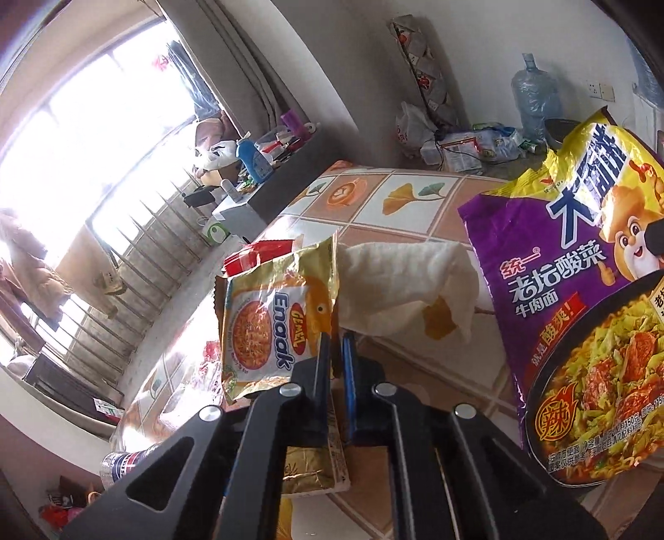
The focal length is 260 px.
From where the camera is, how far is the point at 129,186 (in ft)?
4.769

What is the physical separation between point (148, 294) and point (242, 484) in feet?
7.540

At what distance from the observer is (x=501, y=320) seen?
5.15 inches

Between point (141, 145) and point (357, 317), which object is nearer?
point (357, 317)

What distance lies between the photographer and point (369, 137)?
111.5cm

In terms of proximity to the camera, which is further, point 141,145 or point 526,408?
point 141,145

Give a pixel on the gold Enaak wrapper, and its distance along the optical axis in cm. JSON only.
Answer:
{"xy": [274, 328], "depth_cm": 14.5}

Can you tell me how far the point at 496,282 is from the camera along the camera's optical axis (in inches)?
5.75

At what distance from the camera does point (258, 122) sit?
112.7 cm

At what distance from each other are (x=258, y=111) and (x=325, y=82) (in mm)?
405

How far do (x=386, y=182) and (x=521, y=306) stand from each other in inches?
8.71

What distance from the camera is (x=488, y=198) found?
0.172 meters

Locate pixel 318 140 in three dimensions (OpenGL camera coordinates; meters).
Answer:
(-0.065, 0.633, -1.044)

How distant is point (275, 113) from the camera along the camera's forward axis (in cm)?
113.5

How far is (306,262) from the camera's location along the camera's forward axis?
151mm

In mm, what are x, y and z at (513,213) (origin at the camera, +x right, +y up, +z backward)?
(136, 49, -152)

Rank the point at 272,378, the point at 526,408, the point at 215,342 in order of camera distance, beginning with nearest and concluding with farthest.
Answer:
the point at 526,408, the point at 272,378, the point at 215,342

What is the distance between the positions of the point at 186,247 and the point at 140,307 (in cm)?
66.8
